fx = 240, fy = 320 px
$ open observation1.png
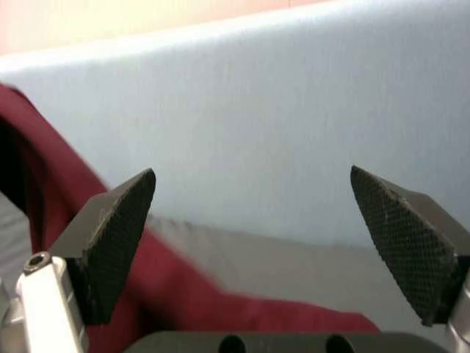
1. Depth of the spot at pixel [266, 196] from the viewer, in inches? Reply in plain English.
The range from the camera to the spot at pixel [266, 196] is 22.5 in.
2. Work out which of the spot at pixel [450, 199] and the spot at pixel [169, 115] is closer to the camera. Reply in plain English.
The spot at pixel [450, 199] and the spot at pixel [169, 115] differ in depth, and the closer of them is the spot at pixel [450, 199].
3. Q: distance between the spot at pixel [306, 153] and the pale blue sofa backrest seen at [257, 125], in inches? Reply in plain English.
distance from the spot at pixel [306, 153] to the pale blue sofa backrest seen at [257, 125] is roughly 4.7 in
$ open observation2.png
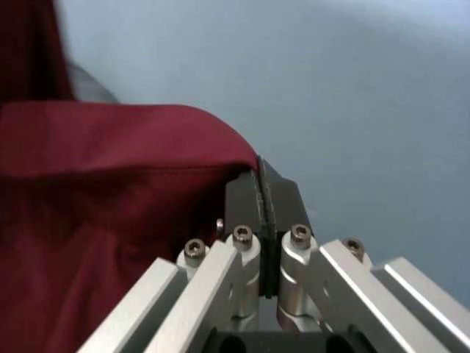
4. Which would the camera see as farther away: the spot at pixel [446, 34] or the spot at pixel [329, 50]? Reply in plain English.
From the camera's viewpoint, the farther of the spot at pixel [446, 34] and the spot at pixel [329, 50] is the spot at pixel [329, 50].
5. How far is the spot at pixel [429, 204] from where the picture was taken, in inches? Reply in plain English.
The distance between the lens and the spot at pixel [429, 204] is 14.1 in.
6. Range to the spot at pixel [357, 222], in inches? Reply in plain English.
In this image, the depth of the spot at pixel [357, 222] is roughly 16.6 in.
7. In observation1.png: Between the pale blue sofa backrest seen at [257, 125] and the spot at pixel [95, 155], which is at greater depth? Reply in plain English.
Out of the pale blue sofa backrest seen at [257, 125] and the spot at pixel [95, 155], the one further from the camera is the spot at pixel [95, 155].
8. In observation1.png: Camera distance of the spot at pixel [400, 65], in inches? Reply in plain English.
The spot at pixel [400, 65] is at a depth of 16.6 in.
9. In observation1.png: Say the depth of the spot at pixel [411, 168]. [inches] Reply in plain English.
Measured from the camera, the spot at pixel [411, 168] is 17.8 in away.
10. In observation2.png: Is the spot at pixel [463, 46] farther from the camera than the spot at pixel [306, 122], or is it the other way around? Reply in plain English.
Of the pair the spot at pixel [463, 46] and the spot at pixel [306, 122], the one farther out is the spot at pixel [306, 122].
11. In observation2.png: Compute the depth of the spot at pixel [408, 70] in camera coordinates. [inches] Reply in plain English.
Measured from the camera, the spot at pixel [408, 70] is 13.0 in away.
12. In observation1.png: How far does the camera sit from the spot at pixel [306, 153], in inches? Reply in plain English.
The spot at pixel [306, 153] appears at a camera distance of 20.3 in.
